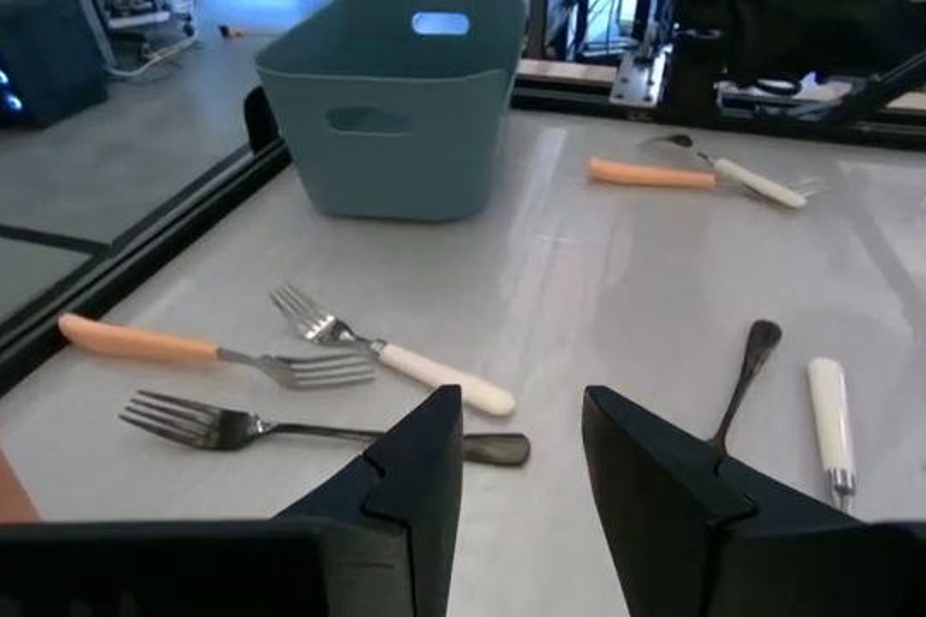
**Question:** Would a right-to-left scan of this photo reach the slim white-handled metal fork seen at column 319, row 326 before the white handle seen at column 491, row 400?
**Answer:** No

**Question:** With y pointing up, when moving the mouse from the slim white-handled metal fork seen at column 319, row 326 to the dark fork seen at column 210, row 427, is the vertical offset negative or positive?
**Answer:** Negative

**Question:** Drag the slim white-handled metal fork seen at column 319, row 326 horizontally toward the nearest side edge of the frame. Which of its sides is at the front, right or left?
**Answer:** Left

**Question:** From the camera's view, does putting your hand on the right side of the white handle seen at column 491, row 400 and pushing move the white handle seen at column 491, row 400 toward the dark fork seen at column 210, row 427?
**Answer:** Yes

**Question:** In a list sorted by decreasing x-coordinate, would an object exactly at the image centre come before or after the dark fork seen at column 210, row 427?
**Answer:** Before

